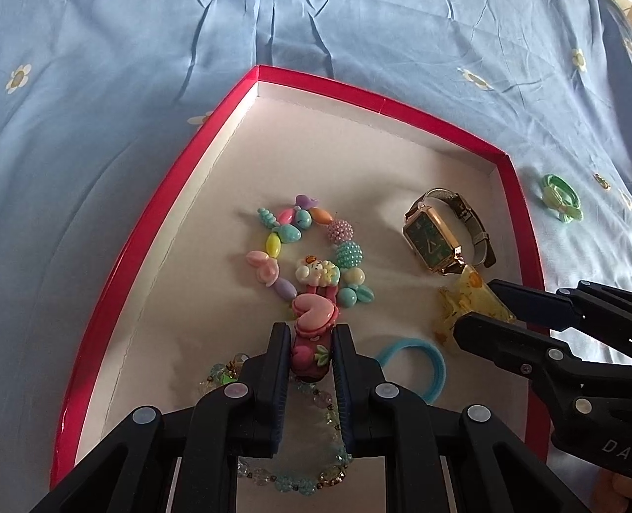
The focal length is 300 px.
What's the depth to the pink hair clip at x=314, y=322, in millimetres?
125 mm

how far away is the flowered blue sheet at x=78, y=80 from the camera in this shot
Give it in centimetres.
22.2 cm

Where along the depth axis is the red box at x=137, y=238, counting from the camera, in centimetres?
11.5 cm

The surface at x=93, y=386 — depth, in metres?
0.090 m

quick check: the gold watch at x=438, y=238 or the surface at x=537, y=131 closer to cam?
the gold watch at x=438, y=238

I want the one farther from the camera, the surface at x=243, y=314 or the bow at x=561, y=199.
the bow at x=561, y=199

